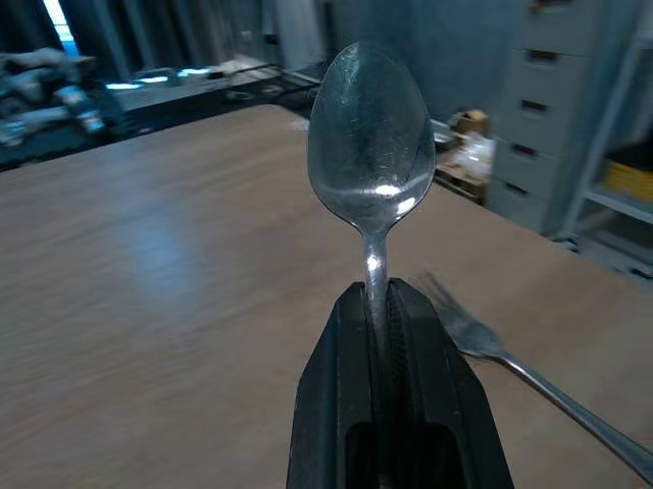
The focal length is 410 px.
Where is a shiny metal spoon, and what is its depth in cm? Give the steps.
Location: (370, 134)
Opposite edges: (318, 197), (422, 197)
Size in the image = 422 − 318 = 104 px
Real size ≈ 3.2 cm
Depth = focal length × real size ÷ size in the image = 410 × 3.2 ÷ 104 = 12.6 cm
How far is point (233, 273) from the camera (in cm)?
25.0
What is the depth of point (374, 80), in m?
0.122
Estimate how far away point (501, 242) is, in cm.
24.8
